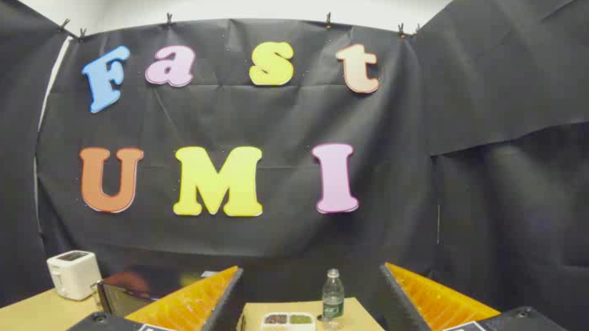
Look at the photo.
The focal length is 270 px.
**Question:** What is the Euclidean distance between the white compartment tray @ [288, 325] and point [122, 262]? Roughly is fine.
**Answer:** about 70 centimeters

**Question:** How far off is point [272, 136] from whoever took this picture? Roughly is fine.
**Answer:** about 108 centimeters

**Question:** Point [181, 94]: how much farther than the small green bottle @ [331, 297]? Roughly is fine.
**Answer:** about 40 centimeters

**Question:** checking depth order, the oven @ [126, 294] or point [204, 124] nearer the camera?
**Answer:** the oven @ [126, 294]

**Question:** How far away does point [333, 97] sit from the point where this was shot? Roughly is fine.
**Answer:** about 110 centimeters

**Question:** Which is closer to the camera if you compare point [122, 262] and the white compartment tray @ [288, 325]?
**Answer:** the white compartment tray @ [288, 325]

